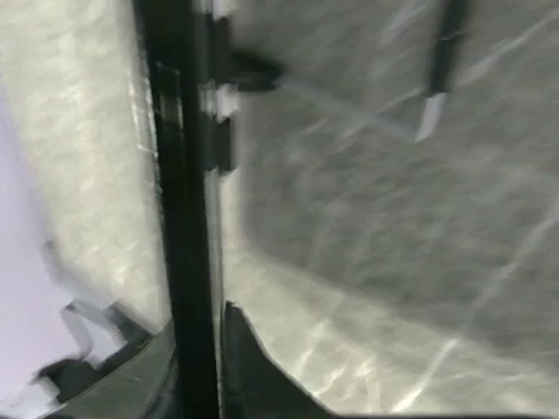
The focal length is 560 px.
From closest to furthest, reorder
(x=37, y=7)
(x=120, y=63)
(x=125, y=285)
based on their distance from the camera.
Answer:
(x=120, y=63), (x=37, y=7), (x=125, y=285)

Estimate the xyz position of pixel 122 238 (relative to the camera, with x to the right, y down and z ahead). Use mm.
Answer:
(-181, 33, 635)

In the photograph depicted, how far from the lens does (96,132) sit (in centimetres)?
55.9

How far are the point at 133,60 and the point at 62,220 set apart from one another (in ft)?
1.306

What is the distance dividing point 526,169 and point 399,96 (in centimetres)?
7.0

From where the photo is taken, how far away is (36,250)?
0.851 metres

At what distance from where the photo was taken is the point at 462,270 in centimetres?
30.9

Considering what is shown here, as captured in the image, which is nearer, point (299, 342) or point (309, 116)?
point (309, 116)

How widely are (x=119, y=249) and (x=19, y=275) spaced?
0.289 m

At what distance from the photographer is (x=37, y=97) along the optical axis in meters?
0.637

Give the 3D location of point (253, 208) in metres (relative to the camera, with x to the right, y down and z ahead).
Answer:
(-0.020, -0.001, 0.422)

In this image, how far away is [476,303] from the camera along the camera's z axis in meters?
0.311

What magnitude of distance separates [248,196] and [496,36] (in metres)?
0.217

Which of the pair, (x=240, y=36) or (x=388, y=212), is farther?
(x=240, y=36)

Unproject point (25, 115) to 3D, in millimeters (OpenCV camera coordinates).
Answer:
(-323, -120, 695)

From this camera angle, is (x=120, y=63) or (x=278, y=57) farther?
(x=120, y=63)

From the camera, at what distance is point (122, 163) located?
549 mm

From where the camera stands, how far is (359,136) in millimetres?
320

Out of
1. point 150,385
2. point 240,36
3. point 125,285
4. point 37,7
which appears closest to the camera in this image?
point 150,385

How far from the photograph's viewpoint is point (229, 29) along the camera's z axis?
14.09 inches

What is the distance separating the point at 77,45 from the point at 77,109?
0.082 m

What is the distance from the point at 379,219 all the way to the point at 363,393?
0.519ft

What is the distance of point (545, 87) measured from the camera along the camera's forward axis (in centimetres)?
24.0
